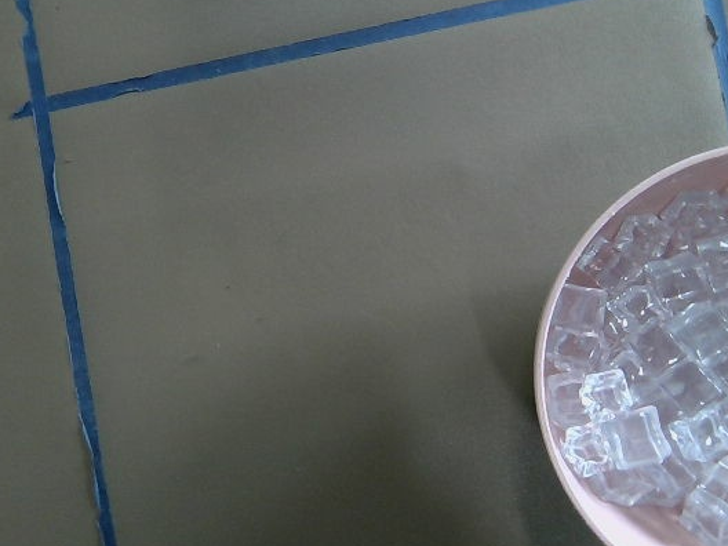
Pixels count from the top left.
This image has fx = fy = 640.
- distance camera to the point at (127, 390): 15.2 inches
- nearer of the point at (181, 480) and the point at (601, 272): the point at (601, 272)
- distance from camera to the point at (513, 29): 14.8 inches
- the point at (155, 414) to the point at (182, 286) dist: 3.1 inches
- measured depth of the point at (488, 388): 14.8 inches
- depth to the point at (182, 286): 15.1 inches
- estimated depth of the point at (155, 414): 15.2 inches
